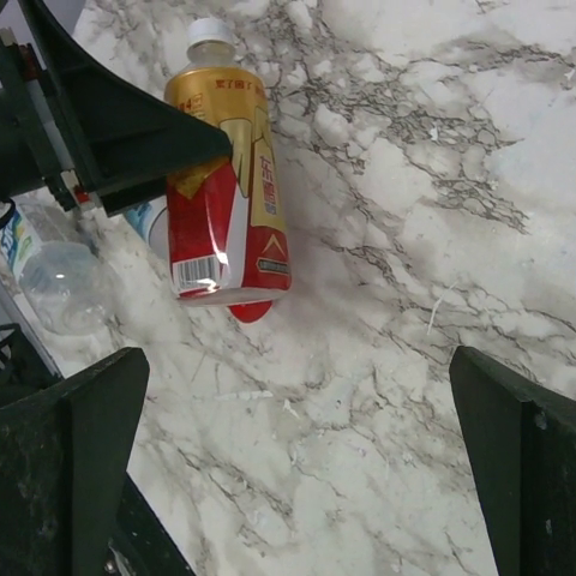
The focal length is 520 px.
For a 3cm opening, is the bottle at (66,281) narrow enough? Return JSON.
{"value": false}

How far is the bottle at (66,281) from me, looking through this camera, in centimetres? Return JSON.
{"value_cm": 48.4}

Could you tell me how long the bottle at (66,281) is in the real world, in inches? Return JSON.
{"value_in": 5.4}

